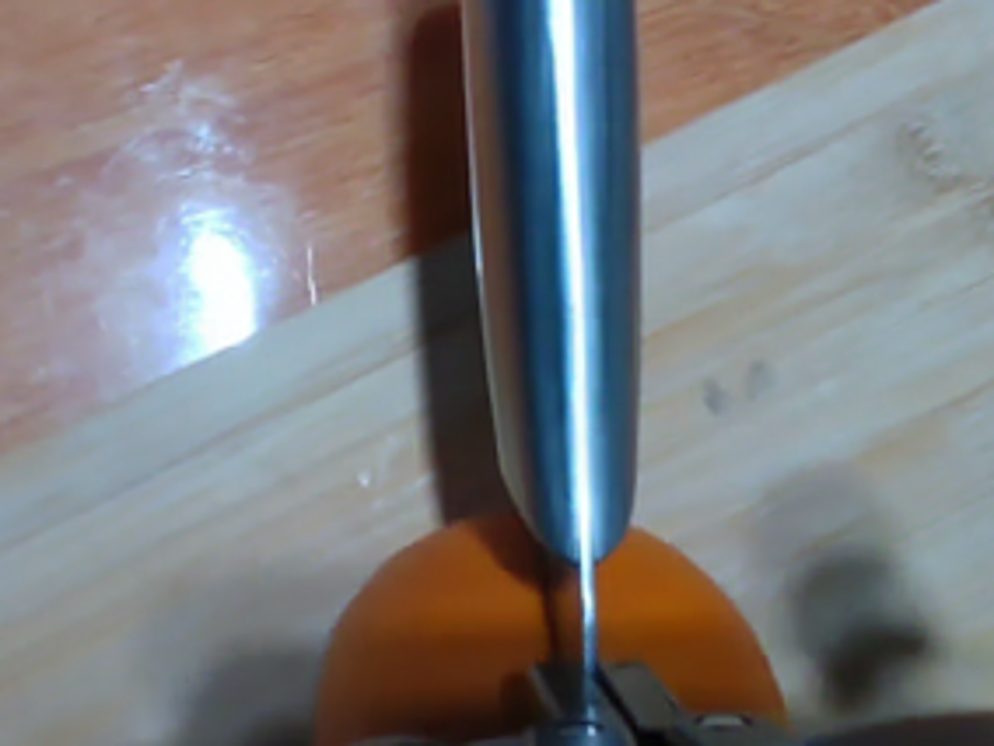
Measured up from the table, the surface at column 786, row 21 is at 0.000 metres.
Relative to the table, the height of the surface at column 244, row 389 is 0.017 metres.
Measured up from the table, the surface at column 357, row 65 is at 0.000 metres.
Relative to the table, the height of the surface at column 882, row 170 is 0.017 metres.
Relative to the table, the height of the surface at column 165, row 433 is 0.017 metres.
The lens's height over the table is 0.325 metres.
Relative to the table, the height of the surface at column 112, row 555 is 0.017 metres.
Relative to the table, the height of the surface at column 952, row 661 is 0.017 metres.
